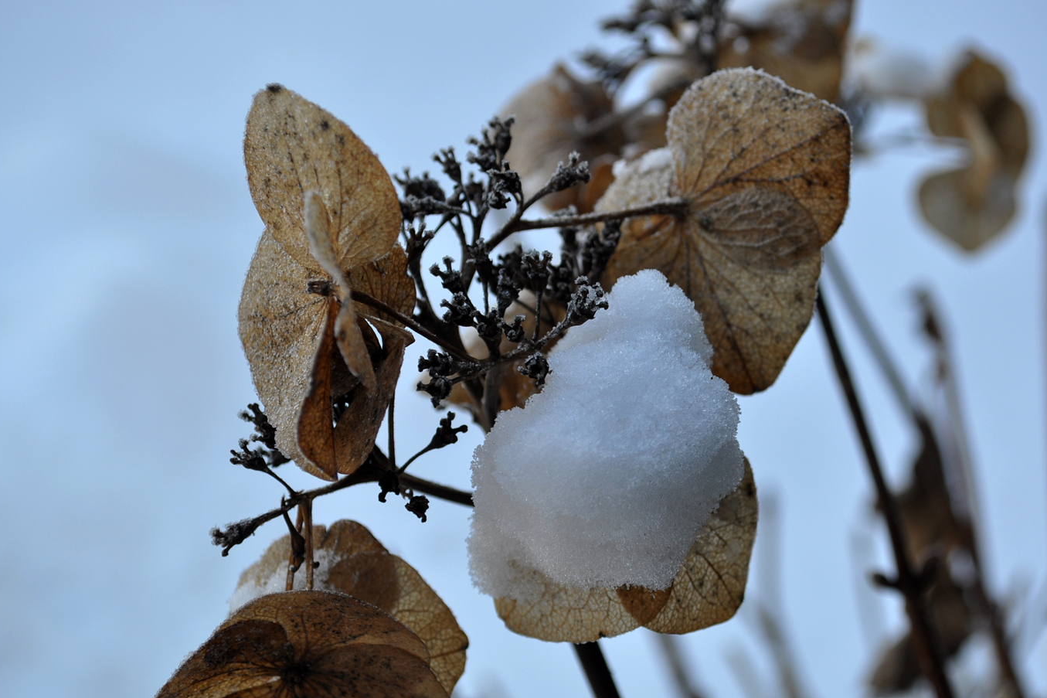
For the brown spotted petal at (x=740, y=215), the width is 0.8 inches.
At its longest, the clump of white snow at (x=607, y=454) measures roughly 1.0 inches.
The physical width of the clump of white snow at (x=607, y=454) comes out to 0.6 inches.
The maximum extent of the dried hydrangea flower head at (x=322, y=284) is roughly 1.1 inches.
